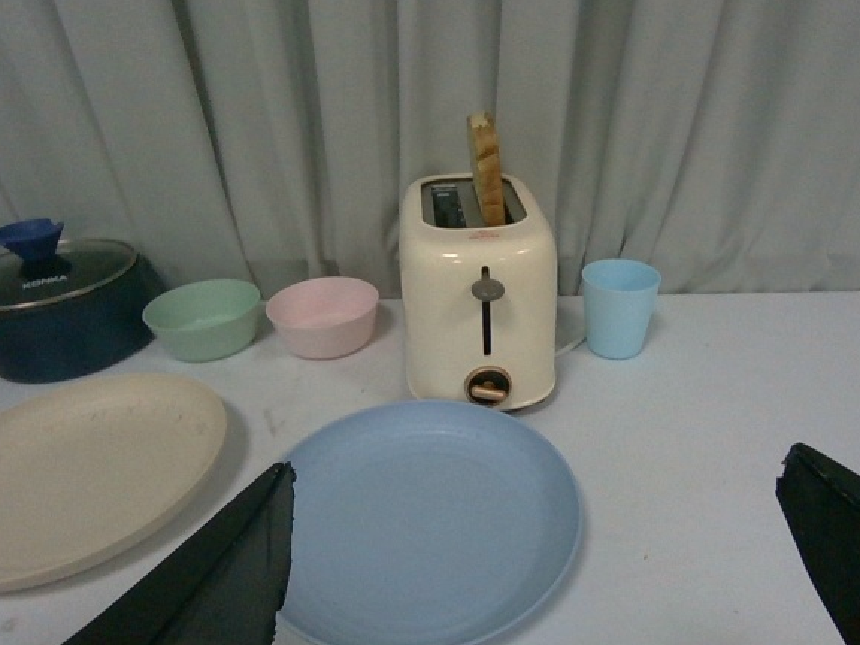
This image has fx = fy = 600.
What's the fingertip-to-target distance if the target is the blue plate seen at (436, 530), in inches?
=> Distance is 13.1 in.
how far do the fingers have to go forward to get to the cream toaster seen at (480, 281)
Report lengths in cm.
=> That'd be 32.9 cm.
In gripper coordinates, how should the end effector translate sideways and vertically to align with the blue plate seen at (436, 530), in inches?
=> To line the gripper up with the blue plate seen at (436, 530) in its own frame, it should move 1.1 in to the left and 10.0 in down.
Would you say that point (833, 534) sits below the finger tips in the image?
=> Yes.
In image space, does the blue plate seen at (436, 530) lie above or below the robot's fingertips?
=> The blue plate seen at (436, 530) appears below the robot's fingertips in the 2D image.
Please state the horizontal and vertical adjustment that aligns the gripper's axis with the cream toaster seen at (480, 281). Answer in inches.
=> Move 0.1 in to the right and 4.7 in down.
